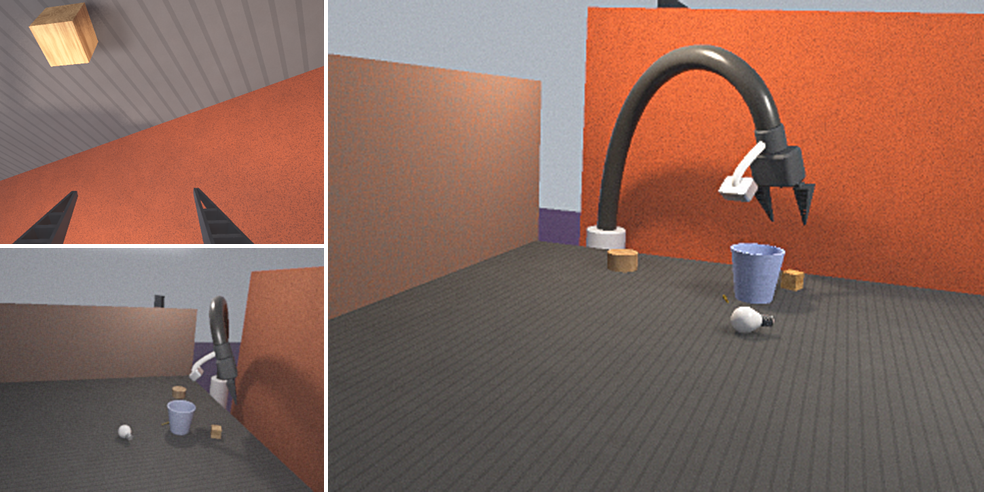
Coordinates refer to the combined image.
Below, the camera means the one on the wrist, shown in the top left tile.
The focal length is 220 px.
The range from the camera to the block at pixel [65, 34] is 0.14 meters.
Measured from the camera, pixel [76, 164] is 0.79 meters away.
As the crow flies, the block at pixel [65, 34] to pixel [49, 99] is 0.10 meters.
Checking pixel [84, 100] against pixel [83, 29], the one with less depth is pixel [83, 29].
